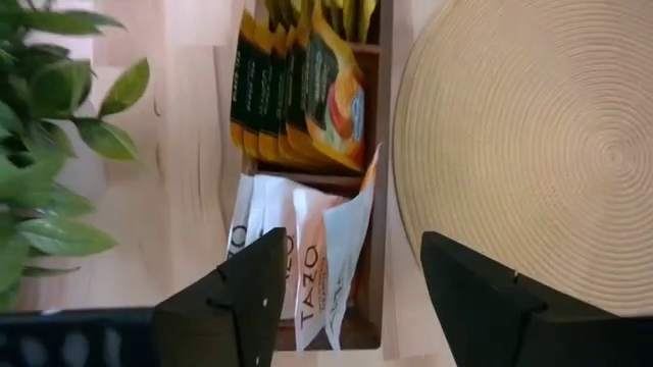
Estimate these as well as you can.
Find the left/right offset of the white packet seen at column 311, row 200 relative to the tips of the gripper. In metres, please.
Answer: Left: 0.018m
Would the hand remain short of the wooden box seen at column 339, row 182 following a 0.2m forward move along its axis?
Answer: No
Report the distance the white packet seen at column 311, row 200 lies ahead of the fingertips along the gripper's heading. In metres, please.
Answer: 0.043m
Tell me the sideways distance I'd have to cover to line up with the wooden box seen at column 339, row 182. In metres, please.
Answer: Left: 0.005m
